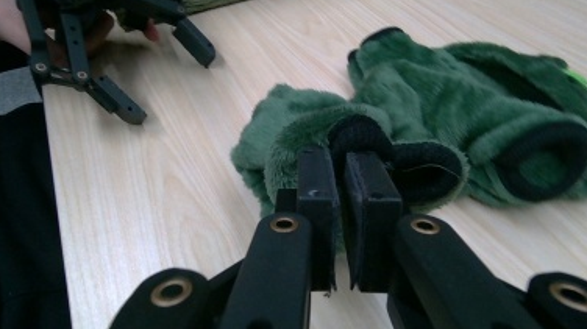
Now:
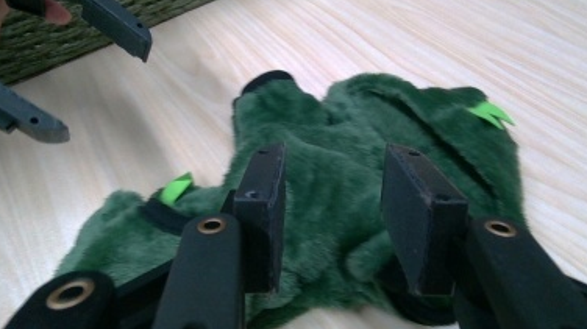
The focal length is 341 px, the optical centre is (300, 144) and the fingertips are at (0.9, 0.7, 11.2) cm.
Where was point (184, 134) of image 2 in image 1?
[302, 75]
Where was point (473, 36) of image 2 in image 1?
[547, 31]
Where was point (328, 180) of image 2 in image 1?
[457, 90]
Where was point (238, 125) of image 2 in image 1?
[359, 65]
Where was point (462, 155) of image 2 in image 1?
[554, 96]
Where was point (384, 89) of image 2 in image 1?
[478, 53]
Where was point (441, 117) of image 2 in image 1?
[536, 68]
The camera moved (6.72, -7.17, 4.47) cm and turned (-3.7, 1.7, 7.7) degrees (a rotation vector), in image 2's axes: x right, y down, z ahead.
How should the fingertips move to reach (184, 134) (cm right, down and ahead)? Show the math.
Match in image 1: (302, 75)
Lens distortion: small
Without the rotation = (302, 75) rotated by (3.7, -1.7, -7.7) degrees = (281, 53)
Parallax in x = 281 - 184 = 97 px
Pixels from centre = 281 - 300 = -19 px
Depth = (focal length · move right - pixels from centre · move ahead) / parallax = (341 · 6.72 - (-19) · 4.47) / 97 = (2291.52 - (-84.93)) / 97 = 2376.45 / 97 = 24.5 cm
Right of the camera = (x - centre x) · depth / focal length = (184 - 300) · 24.5 / 341 = -8.3 cm
Down from the camera = (y - centre y) · depth / focal length = (134 - 144) · 24.5 / 341 = -0.7 cm
Offset = (right, down, depth) - fingertips = (-8.3, -0.7, 24.5) - (0.9, 0.7, 11.2) = (-9.2, -1.4, 13.3) cm
Between the fingers? no
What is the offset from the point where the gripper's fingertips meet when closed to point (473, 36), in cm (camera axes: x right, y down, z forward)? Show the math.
Match in image 1: (547, 31)
Lens distortion: small
Without the rotation = (547, 31) rotated by (3.7, -1.7, -7.7) degrees = (519, -23)
Parallax in y = -23 - 36 = -59 px
Pixels from centre = -23 - 144 = -167 px
Depth = (focal length · move down - pixels from centre · move ahead) / parallax = (341 · (-7.17) - (-167) · 4.47) / (-59) = (-2444.97 - (-746.49)) / (-59) = -1698.48 / (-59) = 28.8 cm
Right of the camera ≈ 14.8 cm
Down from the camera ≈ -9.3 cm
Offset = (right, down, depth) - fingertips = (14.8, -9.3, 28.8) - (0.9, 0.7, 11.2) = (13.9, -10.0, 17.6) cm
Between the fingers? no
